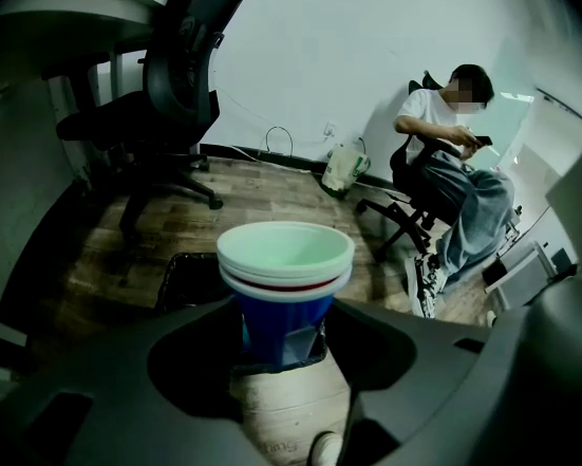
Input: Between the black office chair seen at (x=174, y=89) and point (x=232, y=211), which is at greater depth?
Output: point (x=232, y=211)
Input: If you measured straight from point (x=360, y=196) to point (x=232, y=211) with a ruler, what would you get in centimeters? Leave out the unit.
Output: 101.8
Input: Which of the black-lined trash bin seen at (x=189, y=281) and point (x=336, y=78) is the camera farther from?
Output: point (x=336, y=78)
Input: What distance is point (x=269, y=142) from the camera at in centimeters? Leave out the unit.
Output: 100.4
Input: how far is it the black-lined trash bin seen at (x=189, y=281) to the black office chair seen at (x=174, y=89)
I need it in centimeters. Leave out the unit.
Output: 52.2
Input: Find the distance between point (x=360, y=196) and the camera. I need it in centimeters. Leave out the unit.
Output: 124.6
